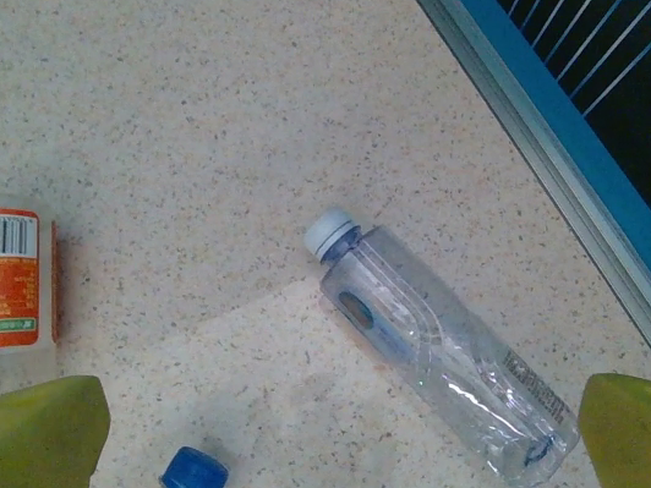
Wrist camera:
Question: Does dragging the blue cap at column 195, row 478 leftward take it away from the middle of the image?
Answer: Yes

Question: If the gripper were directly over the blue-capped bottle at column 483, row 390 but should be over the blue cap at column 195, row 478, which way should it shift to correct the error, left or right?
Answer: Left

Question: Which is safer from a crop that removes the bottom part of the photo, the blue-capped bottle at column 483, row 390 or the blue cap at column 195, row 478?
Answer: The blue-capped bottle

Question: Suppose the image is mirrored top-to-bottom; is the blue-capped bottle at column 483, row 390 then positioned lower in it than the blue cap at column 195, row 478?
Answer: Yes

